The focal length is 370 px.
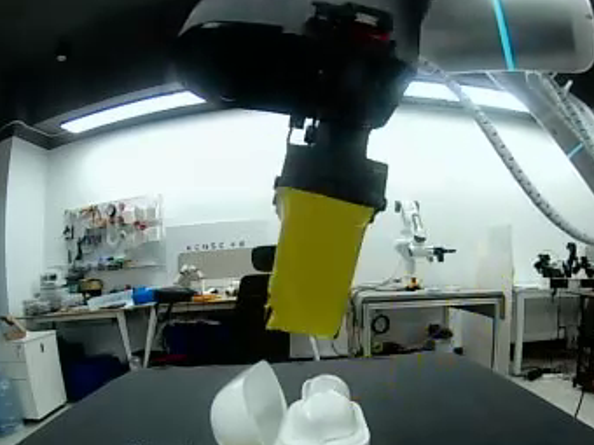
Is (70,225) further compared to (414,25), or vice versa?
(70,225)

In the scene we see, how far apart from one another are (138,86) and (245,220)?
1622 mm

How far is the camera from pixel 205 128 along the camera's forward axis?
339.7 centimetres

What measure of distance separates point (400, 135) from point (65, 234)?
11.212ft

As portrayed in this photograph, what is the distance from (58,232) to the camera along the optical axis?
10.926 ft

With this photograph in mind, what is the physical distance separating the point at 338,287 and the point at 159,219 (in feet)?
11.084

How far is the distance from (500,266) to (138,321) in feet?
9.981

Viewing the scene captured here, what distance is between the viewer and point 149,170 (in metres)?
3.353

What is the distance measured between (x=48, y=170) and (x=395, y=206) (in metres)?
3.665

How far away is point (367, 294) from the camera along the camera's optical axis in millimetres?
2317

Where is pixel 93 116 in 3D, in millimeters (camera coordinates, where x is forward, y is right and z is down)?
(2916, -1828, -1080)

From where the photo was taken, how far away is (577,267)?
2.542 meters

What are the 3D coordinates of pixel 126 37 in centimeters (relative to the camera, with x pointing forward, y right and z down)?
(290.0, -158.3, -184.0)

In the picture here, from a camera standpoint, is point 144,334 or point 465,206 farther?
point 465,206

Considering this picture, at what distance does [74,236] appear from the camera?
3299 mm

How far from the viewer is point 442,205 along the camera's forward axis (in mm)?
3122

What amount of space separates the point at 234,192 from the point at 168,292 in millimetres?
1108

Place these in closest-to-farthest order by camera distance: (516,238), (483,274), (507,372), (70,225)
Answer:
(507,372)
(483,274)
(516,238)
(70,225)

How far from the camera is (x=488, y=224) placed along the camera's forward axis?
3.058 metres

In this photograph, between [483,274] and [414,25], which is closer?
[414,25]

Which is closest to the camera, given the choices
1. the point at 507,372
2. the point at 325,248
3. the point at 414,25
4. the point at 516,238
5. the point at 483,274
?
the point at 325,248

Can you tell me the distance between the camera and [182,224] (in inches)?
127.42

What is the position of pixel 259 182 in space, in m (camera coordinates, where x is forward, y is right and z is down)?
(3.268, -0.332, -0.364)
